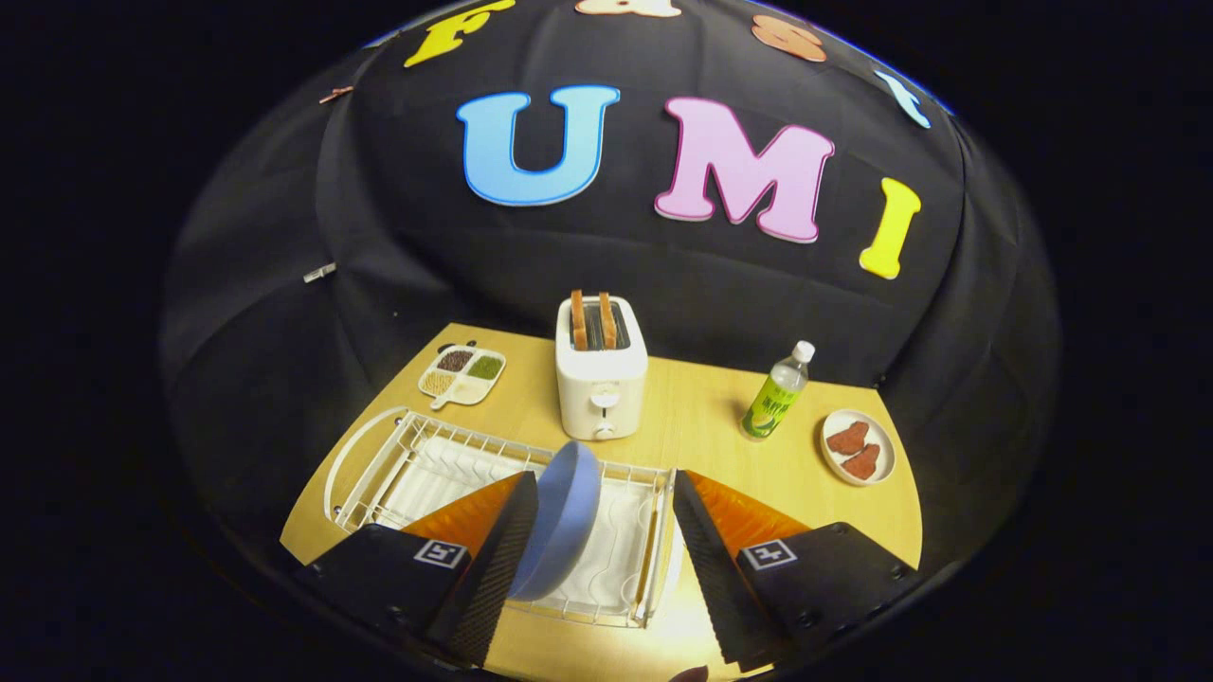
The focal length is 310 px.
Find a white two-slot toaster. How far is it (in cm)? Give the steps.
Position in the image: (601, 379)
Endpoints: (555, 366), (647, 366)
Size in pixels = 647 - 555 = 92 px
Physical size ~ 11.9 cm
Distance from the camera = focal length * physical size / size in pixels = 310 * 11.9 / 92 = 40.1 cm
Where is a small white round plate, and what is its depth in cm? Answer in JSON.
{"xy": [858, 447], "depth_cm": 43.5}
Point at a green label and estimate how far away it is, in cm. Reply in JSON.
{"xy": [774, 396], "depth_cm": 42.1}
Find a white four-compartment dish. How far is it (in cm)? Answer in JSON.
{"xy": [461, 375], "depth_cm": 55.8}
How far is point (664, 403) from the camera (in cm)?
55.2
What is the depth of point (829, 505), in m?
0.357
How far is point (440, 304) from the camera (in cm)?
71.5
